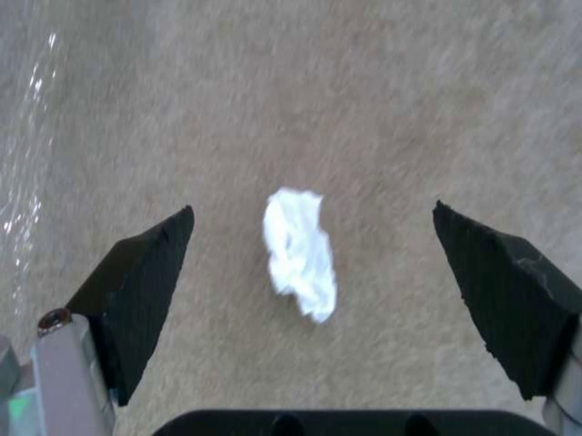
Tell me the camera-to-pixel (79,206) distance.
22.6 centimeters
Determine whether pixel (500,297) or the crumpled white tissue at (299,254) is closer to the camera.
pixel (500,297)
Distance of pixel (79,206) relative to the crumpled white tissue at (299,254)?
17.5 centimeters
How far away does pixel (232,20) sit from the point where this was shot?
24.2 centimeters
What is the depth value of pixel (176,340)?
20.6 centimeters
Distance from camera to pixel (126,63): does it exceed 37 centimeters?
nope
